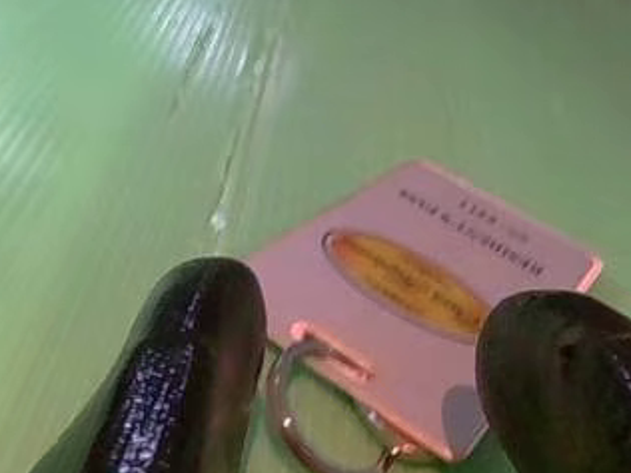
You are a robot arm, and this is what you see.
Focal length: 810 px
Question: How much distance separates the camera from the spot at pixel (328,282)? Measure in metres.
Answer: 0.155 m or so.

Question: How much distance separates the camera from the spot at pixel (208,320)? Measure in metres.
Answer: 0.086 m or so.

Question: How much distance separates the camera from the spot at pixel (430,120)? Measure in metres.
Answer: 0.242 m or so.

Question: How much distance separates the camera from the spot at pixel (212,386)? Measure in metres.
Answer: 0.074 m or so.

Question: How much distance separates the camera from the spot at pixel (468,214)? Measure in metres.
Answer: 0.191 m or so.

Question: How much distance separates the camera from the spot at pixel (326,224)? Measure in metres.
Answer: 0.172 m or so.

